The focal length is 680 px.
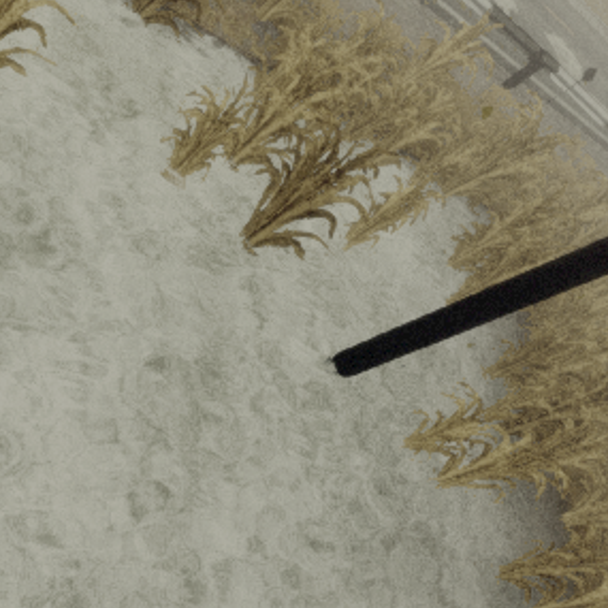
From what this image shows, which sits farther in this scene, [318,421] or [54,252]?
[318,421]

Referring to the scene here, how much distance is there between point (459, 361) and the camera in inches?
351

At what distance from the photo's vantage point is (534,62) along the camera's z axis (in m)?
13.5

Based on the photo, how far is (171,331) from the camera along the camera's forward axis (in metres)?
5.98

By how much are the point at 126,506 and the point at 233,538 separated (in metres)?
0.98

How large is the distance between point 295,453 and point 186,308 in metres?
1.69

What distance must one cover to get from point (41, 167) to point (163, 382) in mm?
2122

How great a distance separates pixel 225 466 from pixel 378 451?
2.01m

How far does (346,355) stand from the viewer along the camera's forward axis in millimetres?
6926

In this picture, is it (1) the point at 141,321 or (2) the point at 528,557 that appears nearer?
(1) the point at 141,321

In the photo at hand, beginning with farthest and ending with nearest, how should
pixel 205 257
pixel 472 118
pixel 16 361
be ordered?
pixel 472 118, pixel 205 257, pixel 16 361

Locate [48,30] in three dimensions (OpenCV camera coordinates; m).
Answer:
(-2.47, -2.60, 6.57)

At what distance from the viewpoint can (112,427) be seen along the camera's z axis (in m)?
5.18

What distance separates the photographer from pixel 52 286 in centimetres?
538

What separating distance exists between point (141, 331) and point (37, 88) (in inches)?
96.2

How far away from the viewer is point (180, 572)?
503 cm

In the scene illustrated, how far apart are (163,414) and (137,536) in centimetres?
101

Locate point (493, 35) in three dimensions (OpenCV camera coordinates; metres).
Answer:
(3.82, -5.43, 14.31)

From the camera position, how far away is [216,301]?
6.51 metres

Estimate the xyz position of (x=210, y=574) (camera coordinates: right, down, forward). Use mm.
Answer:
(-740, 2114, 5187)

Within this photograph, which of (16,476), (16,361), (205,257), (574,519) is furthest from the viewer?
(574,519)

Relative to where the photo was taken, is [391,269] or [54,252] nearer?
[54,252]

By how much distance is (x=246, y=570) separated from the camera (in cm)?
542
